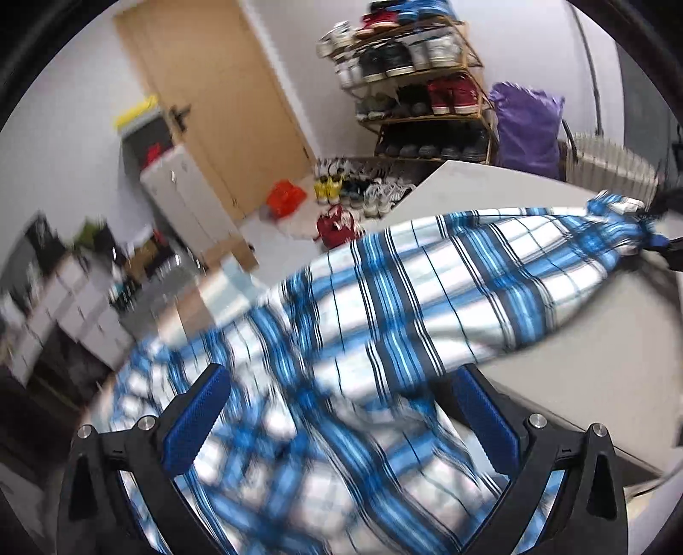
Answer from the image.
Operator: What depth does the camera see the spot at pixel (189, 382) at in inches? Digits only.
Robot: 10.4
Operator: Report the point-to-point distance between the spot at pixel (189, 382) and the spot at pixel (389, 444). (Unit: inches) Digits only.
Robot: 9.4
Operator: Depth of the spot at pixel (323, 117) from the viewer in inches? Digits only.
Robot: 64.1
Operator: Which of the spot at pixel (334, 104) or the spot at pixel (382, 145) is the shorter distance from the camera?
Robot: spot at pixel (382, 145)
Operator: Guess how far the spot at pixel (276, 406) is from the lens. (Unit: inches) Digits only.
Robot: 7.4
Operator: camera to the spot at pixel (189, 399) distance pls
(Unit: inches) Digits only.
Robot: 2.9
